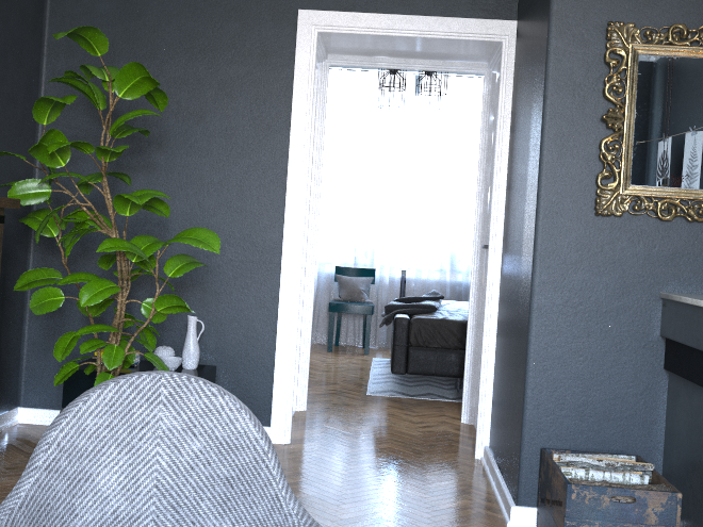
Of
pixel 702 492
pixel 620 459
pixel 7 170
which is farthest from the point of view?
pixel 7 170

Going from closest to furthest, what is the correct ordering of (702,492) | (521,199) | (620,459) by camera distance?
(702,492)
(620,459)
(521,199)

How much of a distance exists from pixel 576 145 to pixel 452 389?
3.70m

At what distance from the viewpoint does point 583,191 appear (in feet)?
12.4

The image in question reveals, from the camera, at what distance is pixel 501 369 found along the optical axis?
461 cm

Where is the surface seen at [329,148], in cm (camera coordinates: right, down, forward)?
(-22, -116, 945)

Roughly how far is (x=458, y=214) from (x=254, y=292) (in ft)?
15.6

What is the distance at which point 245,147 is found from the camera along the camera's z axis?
4970 millimetres

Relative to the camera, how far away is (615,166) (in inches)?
147

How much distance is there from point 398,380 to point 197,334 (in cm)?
274

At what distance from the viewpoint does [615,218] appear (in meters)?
3.77

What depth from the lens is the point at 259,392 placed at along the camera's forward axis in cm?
500

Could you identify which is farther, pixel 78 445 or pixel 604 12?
pixel 604 12

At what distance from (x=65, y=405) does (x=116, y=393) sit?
2.83 meters

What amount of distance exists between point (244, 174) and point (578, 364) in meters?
2.08

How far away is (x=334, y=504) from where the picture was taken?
394 centimetres

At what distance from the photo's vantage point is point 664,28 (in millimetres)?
3741

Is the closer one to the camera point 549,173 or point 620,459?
point 620,459

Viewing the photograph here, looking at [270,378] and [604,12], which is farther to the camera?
[270,378]

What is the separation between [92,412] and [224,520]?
332 mm

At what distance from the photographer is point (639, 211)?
3.77 meters

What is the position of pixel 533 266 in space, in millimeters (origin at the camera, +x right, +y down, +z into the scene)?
(726, 12, 3794)

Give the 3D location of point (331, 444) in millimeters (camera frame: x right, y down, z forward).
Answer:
(-105, 958, 5038)
